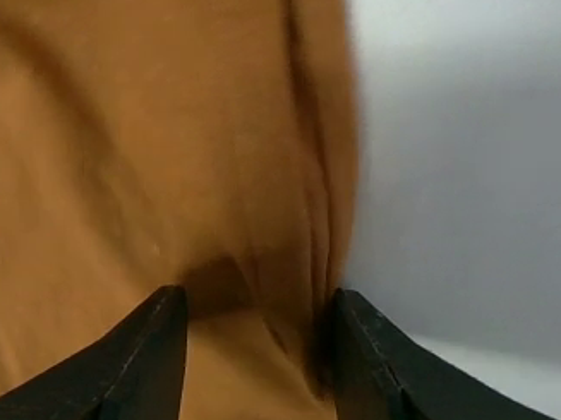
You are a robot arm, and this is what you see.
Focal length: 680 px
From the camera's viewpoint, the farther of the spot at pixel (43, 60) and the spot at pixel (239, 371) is the spot at pixel (239, 371).
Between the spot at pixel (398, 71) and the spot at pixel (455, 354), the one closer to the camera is the spot at pixel (398, 71).
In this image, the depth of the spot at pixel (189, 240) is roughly 15 centimetres.
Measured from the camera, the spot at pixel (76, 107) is 14 centimetres away.
